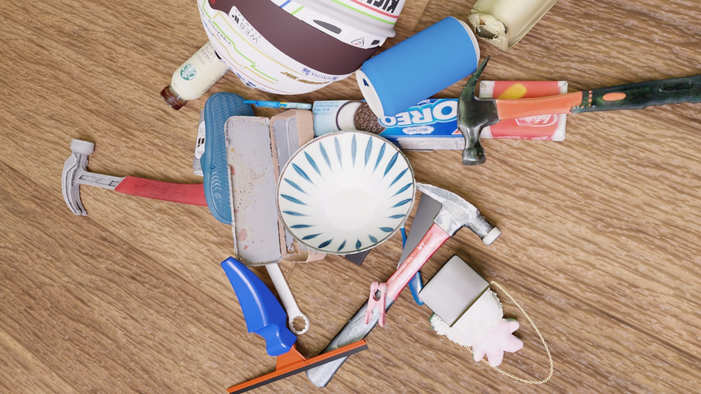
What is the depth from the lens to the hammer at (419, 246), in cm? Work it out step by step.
Edge pixels: (306, 374), (487, 220)
Actual size across the view ≈ 32.1 cm
Size in the image = sqrt((487 - 306)^2 + (374 - 220)^2) = 238 px
Focal length ≈ 500 px
Distance from the camera = focal length * actual size / size in the image = 500 * 32.1 / 238 = 67.4 cm
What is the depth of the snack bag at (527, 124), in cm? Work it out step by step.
Edge pixels: (479, 92), (567, 91)
Actual size across the view ≈ 11.8 cm
Size in the image = sqrt((567 - 479)^2 + (92 - 91)^2) = 88 px
Distance from the camera = focal length * actual size / size in the image = 500 * 11.8 / 88 = 67.0 cm
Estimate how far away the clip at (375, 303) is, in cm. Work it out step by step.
Edge pixels: (385, 283), (379, 324)
Actual size across the view ≈ 5.5 cm
Size in the image = sqrt((385 - 379)^2 + (324 - 283)^2) = 41 px
Distance from the camera = focal length * actual size / size in the image = 500 * 5.5 / 41 = 67.1 cm
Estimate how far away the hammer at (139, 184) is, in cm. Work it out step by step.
Edge pixels: (71, 154), (207, 206)
Actual size across the view ≈ 24.0 cm
Size in the image = sqrt((207 - 71)^2 + (206 - 154)^2) = 146 px
Distance from the camera = focal length * actual size / size in the image = 500 * 24.0 / 146 = 82.2 cm
